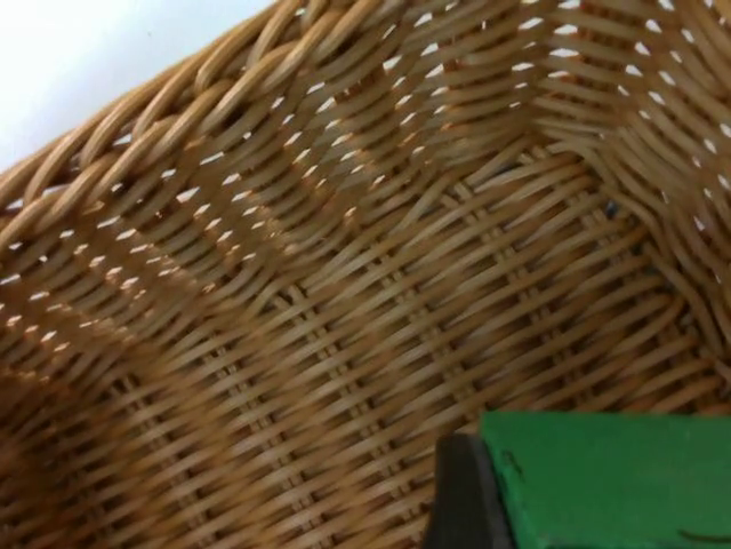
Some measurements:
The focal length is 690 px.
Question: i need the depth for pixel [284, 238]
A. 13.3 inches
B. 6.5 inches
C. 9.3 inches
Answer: B

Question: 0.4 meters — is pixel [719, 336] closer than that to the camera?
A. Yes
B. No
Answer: A

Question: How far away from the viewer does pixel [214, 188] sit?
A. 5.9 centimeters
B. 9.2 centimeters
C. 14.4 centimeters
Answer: C

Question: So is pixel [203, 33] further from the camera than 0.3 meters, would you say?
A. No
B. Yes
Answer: A

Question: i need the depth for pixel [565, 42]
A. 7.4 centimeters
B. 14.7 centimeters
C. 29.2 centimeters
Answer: B

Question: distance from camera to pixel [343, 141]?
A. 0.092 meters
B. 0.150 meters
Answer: B

